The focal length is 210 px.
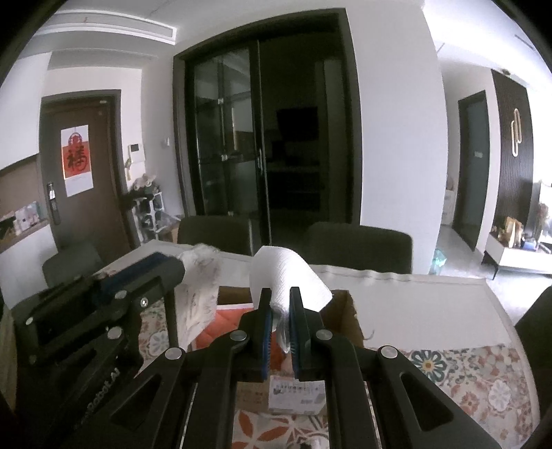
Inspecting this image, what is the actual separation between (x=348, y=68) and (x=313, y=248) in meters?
1.20

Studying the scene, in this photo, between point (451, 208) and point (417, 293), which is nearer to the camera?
point (417, 293)

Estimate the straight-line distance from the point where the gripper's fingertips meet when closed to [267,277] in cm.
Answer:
1.7

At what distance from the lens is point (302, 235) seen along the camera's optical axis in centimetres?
179.5

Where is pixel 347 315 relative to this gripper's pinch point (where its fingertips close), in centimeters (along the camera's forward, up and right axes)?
(16.0, -7.7, 10.0)

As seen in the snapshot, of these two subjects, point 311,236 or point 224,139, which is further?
point 224,139

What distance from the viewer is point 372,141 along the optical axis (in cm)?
114.7

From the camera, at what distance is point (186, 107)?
62.64 inches

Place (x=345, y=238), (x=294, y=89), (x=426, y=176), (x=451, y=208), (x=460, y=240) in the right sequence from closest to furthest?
(x=345, y=238) < (x=426, y=176) < (x=294, y=89) < (x=460, y=240) < (x=451, y=208)

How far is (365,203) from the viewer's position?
1.32m

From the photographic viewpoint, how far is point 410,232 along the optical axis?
127.7cm

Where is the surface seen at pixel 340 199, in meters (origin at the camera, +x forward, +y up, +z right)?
(1.537, 0.289, 0.459)

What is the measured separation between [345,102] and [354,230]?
1100 millimetres

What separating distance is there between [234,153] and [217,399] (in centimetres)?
180.5

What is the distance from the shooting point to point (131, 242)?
1.98 meters

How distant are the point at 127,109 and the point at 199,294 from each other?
2.49m

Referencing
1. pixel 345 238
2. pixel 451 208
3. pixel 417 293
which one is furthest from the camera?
pixel 451 208

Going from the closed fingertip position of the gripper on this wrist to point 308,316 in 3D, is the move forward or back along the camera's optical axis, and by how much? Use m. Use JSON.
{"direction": "back", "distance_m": 0.034}

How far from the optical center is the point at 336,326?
0.33 m

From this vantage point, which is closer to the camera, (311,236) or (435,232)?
(311,236)

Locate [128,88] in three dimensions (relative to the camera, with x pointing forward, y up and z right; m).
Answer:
(1.418, 1.603, -1.623)

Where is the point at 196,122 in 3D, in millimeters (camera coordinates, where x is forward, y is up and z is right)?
(1642, 1056, -756)

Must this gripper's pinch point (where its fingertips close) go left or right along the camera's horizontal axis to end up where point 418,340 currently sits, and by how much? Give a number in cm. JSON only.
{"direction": "right", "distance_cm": 29.7}

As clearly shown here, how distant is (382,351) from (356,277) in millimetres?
565

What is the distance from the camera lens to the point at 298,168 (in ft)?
5.19

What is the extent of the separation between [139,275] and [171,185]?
2101 mm

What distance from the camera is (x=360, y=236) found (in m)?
0.65
